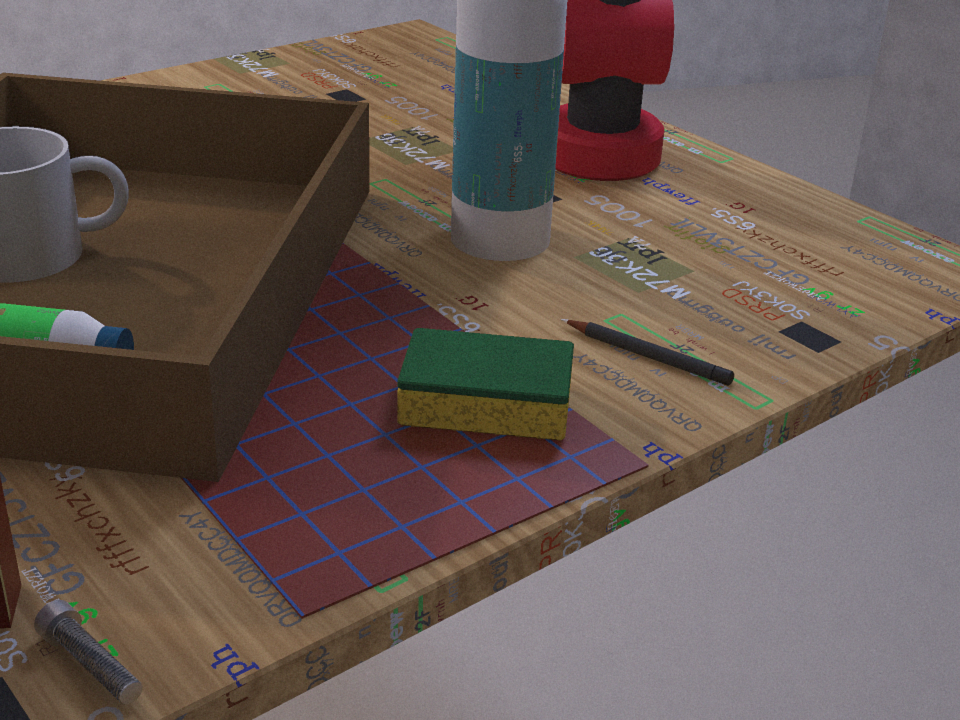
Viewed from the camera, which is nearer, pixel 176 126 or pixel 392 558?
pixel 392 558

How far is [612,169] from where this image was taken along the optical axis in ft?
3.52

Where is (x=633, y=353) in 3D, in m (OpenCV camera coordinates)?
(0.101, -0.004, 0.840)

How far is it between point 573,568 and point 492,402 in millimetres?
1174

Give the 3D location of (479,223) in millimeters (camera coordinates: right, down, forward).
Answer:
(0, -100, 937)

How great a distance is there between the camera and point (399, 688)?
165.6 centimetres

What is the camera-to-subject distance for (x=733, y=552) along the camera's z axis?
1.92 metres

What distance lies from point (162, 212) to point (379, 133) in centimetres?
24.6

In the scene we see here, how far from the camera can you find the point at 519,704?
164.0 cm

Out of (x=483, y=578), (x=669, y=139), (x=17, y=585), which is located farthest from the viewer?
(x=669, y=139)

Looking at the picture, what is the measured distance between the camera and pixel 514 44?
86.4 cm

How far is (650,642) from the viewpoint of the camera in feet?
5.73

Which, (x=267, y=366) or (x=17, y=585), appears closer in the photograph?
(x=17, y=585)

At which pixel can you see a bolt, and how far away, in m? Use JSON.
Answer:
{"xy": [86, 649], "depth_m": 0.574}

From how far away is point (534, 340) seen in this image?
78.4cm

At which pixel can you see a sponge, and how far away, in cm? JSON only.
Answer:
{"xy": [486, 383], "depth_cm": 74.0}

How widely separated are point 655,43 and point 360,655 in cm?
60.5

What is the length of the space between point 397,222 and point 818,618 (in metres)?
1.07

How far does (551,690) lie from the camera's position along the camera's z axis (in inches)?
65.47
